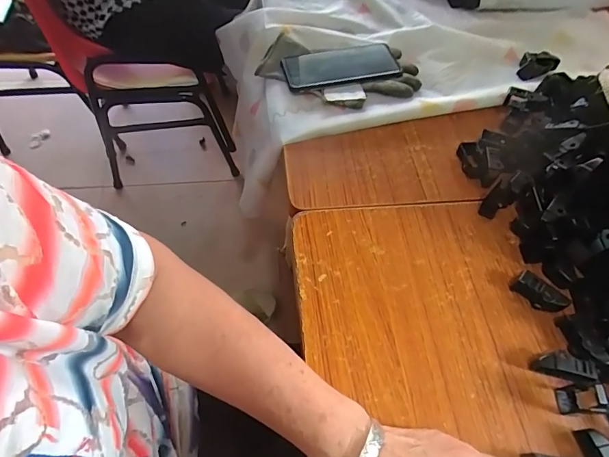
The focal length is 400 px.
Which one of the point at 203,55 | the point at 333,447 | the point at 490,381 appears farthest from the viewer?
the point at 203,55

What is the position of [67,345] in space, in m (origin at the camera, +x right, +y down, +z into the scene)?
(-0.140, 0.069, 0.235)

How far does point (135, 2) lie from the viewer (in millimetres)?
782

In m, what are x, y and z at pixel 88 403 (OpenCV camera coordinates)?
(-0.133, 0.108, 0.246)

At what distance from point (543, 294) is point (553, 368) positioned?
0.070 meters

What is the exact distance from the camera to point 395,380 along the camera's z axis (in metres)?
0.359

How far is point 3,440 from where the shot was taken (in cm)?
18.0

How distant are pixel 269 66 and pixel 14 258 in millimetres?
451

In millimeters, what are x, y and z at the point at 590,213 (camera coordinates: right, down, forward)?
(298, -15, 416)

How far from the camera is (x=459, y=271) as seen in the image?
41.8 centimetres

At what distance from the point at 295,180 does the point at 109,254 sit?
240mm

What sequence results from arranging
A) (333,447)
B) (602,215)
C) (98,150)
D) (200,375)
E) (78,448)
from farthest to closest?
(98,150) → (602,215) → (200,375) → (333,447) → (78,448)

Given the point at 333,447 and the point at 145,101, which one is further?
the point at 145,101

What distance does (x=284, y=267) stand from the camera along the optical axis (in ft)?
3.471

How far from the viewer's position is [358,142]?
503 millimetres

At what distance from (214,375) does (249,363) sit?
0.095ft

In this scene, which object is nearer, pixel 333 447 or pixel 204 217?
pixel 333 447

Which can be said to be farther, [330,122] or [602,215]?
[330,122]

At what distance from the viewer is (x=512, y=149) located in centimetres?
49.5

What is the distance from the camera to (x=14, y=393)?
191 millimetres

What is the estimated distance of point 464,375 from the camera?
14.32 inches

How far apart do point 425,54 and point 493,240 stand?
307mm

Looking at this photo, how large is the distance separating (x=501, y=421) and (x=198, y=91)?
2.904ft
